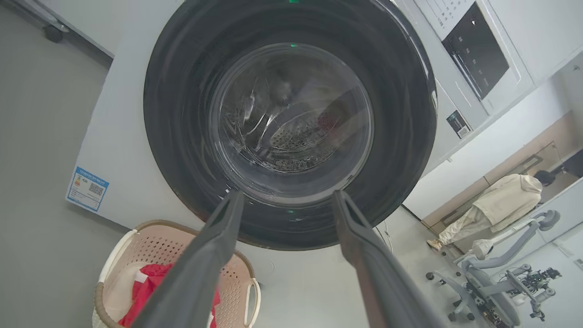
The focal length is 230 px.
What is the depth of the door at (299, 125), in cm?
35.1
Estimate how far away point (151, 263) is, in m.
0.470
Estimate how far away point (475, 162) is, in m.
2.875
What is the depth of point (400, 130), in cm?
35.8
